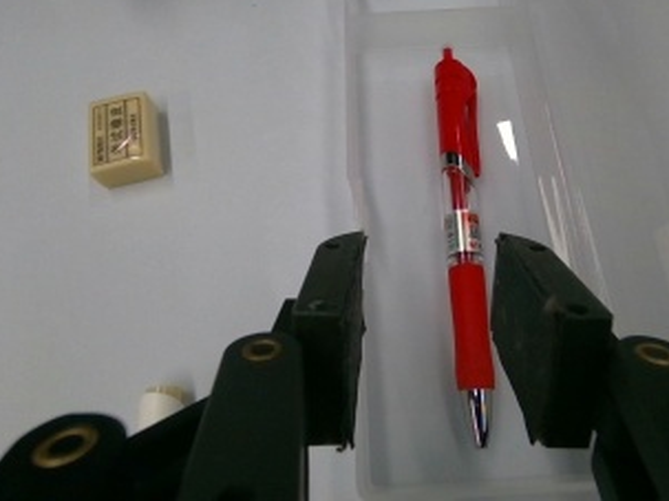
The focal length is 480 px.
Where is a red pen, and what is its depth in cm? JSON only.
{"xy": [455, 80], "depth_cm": 18.5}
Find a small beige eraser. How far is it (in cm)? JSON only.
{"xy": [122, 115], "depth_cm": 18.0}
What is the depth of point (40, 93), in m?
0.202
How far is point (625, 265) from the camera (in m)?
0.165
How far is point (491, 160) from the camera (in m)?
0.184
